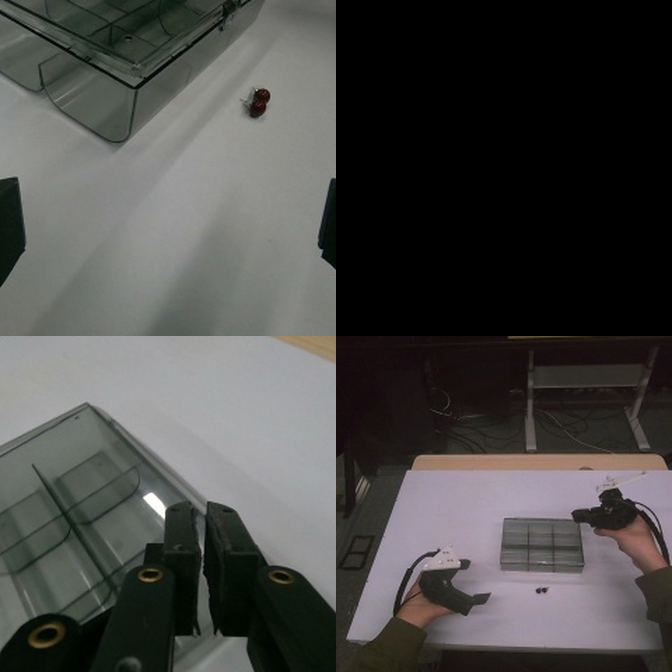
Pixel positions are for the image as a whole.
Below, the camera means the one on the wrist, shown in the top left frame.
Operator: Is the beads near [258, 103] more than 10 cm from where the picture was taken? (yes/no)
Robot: yes
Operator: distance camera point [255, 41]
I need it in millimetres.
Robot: 270 mm
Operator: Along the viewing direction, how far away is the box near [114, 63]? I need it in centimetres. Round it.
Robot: 13 cm
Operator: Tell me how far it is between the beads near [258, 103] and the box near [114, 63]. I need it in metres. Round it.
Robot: 0.11 m
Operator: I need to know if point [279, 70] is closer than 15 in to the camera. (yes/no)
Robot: yes
